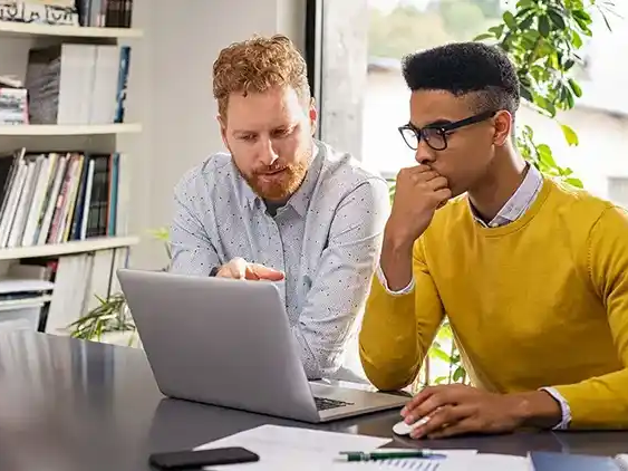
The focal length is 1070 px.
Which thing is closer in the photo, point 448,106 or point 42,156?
point 448,106

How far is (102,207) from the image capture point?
11.1ft

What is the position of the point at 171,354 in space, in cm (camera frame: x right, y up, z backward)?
(-22, -18, -164)

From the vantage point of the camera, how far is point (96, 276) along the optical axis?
11.1 feet

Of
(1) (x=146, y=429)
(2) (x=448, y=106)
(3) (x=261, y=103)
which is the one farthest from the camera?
(3) (x=261, y=103)

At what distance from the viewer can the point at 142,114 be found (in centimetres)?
360

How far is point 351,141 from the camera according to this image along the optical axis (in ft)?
11.1

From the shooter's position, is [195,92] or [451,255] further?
[195,92]

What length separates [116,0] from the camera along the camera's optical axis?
132 inches

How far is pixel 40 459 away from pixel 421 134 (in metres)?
0.83

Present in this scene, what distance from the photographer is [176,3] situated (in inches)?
138

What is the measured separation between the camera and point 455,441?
1371 millimetres

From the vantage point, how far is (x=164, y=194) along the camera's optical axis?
3.61 m

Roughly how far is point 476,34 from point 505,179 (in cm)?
129

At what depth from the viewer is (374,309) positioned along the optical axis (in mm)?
1859

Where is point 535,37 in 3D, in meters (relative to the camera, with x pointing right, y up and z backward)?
(0.58, 0.52, -2.78)

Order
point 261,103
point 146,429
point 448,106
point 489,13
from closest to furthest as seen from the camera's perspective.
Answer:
point 146,429, point 448,106, point 261,103, point 489,13

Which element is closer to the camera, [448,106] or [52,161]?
[448,106]

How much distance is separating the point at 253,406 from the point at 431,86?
623 mm

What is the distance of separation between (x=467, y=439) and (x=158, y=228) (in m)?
2.39

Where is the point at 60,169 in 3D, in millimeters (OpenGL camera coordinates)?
(-762, 200, -3244)

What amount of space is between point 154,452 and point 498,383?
0.74m

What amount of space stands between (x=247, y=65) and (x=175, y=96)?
55.4 inches
